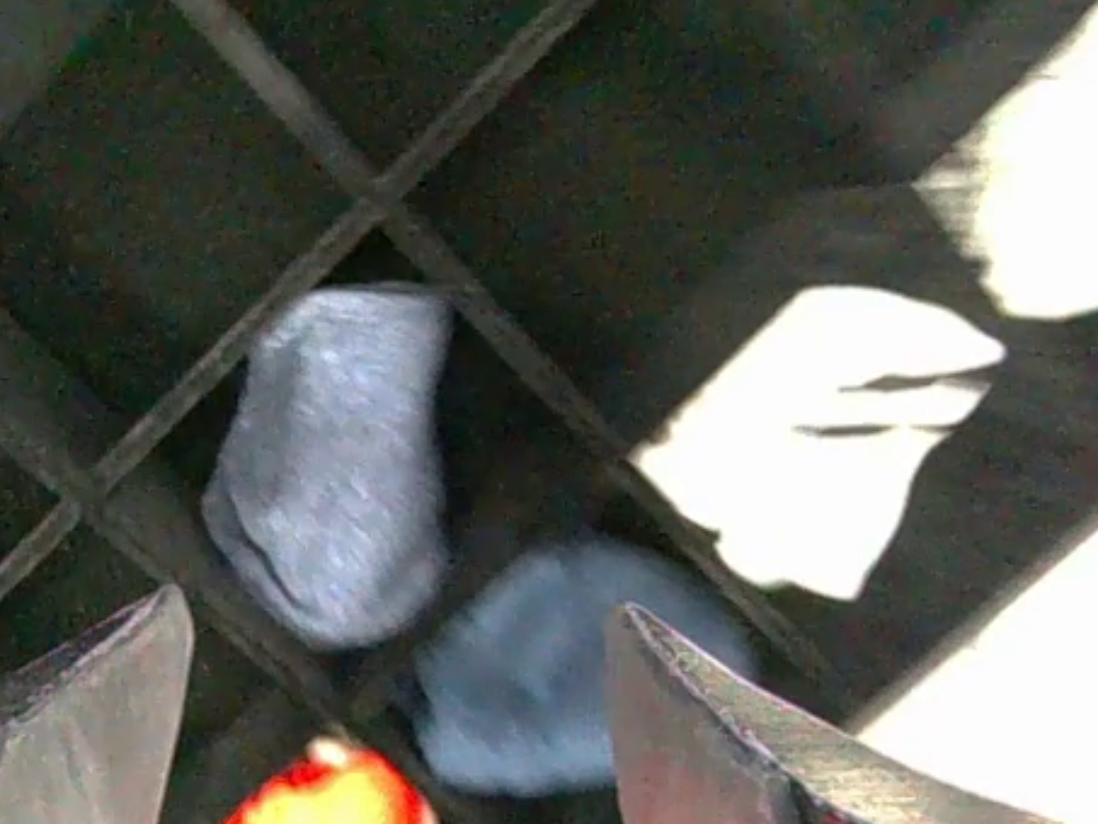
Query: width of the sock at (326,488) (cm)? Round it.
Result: 5 cm
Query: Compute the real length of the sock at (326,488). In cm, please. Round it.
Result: 8 cm
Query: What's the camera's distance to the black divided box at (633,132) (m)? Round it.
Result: 0.23 m
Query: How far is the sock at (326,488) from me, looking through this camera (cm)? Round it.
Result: 21 cm
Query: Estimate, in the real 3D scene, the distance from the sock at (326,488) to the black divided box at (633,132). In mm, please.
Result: 115 mm
